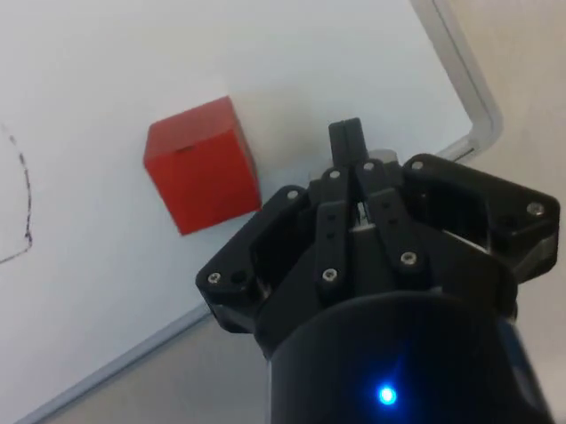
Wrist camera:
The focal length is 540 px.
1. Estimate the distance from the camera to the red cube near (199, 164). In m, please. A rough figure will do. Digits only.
0.28
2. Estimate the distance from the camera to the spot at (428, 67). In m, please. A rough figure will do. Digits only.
0.32
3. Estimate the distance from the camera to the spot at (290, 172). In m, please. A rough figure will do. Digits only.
0.34
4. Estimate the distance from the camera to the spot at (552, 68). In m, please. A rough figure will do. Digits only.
0.33
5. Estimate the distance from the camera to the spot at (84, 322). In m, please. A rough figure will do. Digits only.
0.38
